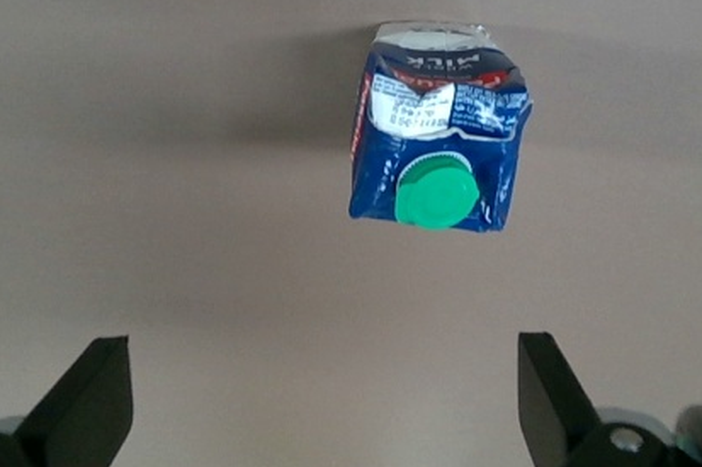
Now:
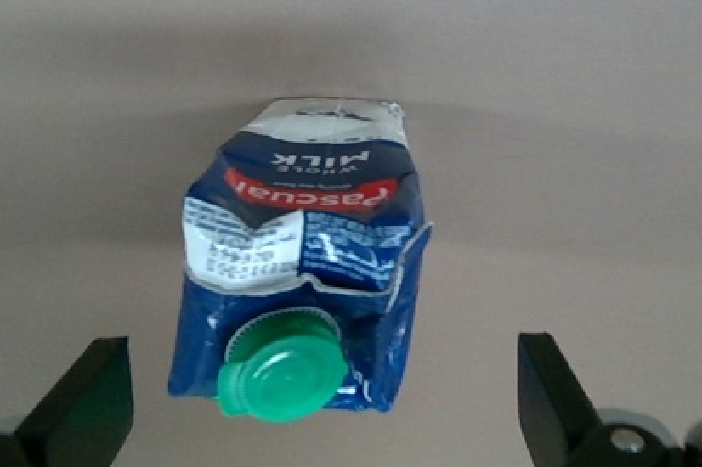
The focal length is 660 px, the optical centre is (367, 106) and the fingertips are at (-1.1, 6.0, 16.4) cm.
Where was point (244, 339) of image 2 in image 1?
[413, 169]
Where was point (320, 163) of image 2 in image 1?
[443, 63]
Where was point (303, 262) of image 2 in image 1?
[452, 120]
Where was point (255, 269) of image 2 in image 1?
[422, 122]
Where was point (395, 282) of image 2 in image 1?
[512, 135]
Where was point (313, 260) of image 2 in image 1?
[459, 118]
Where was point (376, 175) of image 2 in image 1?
[489, 70]
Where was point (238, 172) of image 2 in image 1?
[390, 66]
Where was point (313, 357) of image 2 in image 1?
[457, 185]
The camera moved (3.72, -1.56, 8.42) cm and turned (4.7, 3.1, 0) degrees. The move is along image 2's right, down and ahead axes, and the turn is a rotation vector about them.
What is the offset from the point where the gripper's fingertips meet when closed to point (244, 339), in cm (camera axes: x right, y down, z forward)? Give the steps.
Match in image 1: (413, 169)
Lens distortion: small
Corrected for the turn = (413, 169) rotated by (-4.7, -3.1, 0) degrees = (378, 224)
Shift in x = 378 − 244 = 134 px
Pixels from centre = 378 − 367 = 11 px
Depth = (focal length × move right − pixels from centre × move ahead) / shift = (660 × 3.72 − 11 × 8.42) / 134 = (2455.2 − 92.62) / 134 = 2362.58 / 134 = 17.6 cm
Right of the camera = (x − centre x) × depth / focal length = (244 − 367) × 17.6 / 660 = -3.3 cm
Down from the camera = (y − centre y) × depth / focal length = (339 − 106) × 17.6 / 660 = 6.2 cm
From the fingertips = (right, down, depth) − fingertips = (-3.3, 6.2, 17.6) − (-1.1, 6.0, 16.4) = (-2.2, 0.2, 1.2) cm
Between the fingers? maybe
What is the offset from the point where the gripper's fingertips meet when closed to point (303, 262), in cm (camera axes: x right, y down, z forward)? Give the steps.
Match in image 1: (452, 120)
Lens distortion: small
Corrected for the turn = (452, 120) rotated by (-4.7, -3.1, 0) degrees = (416, 174)
Shift in x = 416 − 303 = 113 px
Pixels from centre = 416 − 367 = 49 px
Depth = (focal length × move right − pixels from centre × move ahead) / shift = (660 × 3.72 − 49 × 8.42) / 113 = (2455.2 − 412.58) / 113 = 2042.62 / 113 = 18.1 cm
Right of the camera = (x − centre x) × depth / focal length = (303 − 367) × 18.1 / 660 = -1.8 cm
Down from the camera = (y − centre y) × depth / focal length = (262 − 106) × 18.1 / 660 = 4.3 cm
From the fingertips = (right, down, depth) − fingertips = (-1.8, 4.3, 18.1) − (-1.1, 6.0, 16.4) = (-0.7, -1.7, 1.7) cm
Between the fingers? no
